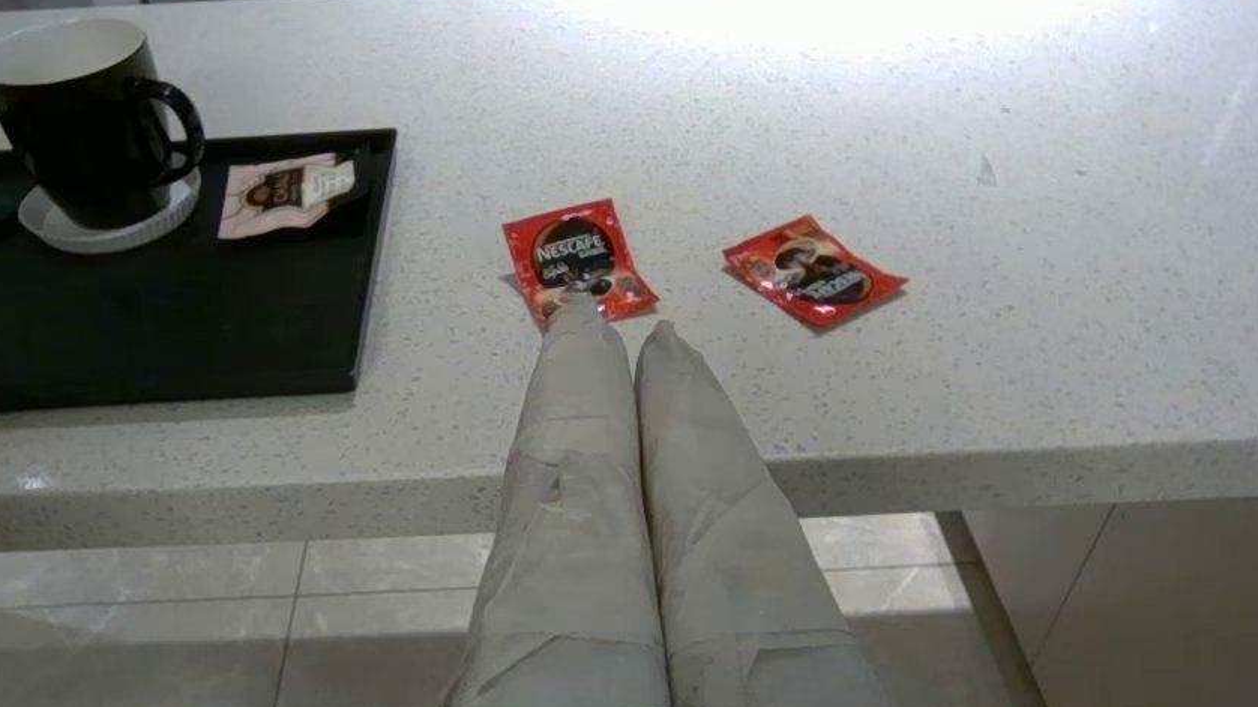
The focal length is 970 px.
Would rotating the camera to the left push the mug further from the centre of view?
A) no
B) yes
A) no
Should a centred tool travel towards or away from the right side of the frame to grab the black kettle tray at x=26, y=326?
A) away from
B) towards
A) away from
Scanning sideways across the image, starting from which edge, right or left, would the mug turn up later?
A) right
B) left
A) right
